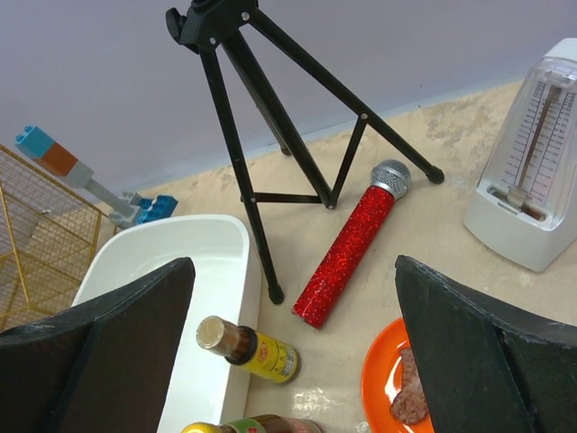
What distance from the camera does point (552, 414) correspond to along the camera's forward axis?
0.203ft

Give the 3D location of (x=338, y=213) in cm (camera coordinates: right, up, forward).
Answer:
(5.9, 1.2, 49.1)

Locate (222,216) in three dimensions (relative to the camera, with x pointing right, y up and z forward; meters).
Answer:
(-0.095, 0.007, 0.460)

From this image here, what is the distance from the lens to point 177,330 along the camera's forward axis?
0.130m

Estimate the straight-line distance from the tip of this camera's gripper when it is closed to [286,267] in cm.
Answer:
33.3

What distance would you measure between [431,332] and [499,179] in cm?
28.2

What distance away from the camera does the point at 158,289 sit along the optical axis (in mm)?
113

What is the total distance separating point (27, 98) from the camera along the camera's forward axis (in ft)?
1.921

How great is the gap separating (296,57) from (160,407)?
0.279 metres

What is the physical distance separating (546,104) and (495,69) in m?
0.312

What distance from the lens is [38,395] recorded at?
0.062m

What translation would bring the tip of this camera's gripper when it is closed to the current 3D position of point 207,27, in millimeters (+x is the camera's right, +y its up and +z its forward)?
(-64, 162, 112)

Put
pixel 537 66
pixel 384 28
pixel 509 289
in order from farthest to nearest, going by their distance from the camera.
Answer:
pixel 384 28
pixel 509 289
pixel 537 66

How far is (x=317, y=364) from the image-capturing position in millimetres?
397

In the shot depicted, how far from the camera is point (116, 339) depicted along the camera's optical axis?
0.087 meters

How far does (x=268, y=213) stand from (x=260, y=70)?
25.7 cm

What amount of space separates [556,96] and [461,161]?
8.46 inches

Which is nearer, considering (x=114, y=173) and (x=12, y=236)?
(x=12, y=236)

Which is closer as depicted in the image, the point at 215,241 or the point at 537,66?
the point at 537,66

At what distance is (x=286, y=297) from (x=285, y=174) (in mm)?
207

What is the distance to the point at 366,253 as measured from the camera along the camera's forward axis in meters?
0.443

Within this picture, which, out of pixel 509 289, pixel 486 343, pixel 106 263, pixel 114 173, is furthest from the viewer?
pixel 114 173

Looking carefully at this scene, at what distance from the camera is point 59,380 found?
0.218 ft

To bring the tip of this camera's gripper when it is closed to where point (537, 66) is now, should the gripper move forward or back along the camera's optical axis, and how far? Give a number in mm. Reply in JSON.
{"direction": "forward", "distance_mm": 97}

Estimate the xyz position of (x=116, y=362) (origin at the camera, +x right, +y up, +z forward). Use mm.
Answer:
(-44, -35, 87)

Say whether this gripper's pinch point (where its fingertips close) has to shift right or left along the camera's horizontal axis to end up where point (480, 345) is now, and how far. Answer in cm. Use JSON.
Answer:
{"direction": "right", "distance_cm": 4.4}

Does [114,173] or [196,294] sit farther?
[114,173]
